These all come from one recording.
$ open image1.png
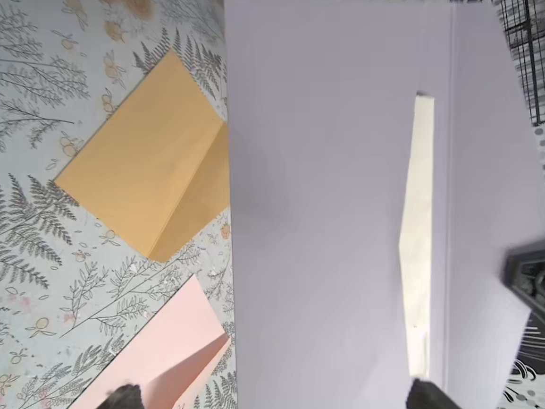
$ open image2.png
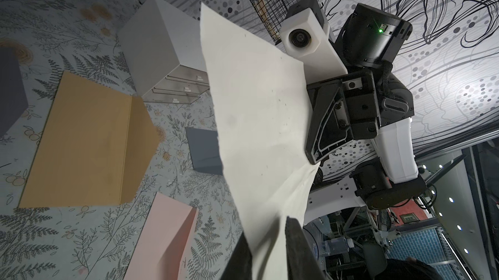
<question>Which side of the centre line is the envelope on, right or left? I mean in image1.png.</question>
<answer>left</answer>
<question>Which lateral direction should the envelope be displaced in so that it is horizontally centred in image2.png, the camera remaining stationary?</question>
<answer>right</answer>
